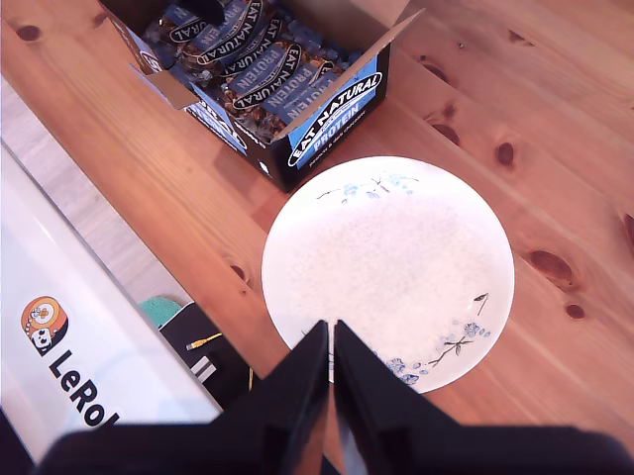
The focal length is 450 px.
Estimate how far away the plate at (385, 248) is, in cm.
34.6
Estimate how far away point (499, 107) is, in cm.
43.7
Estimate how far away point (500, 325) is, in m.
0.326
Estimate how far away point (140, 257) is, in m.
1.216
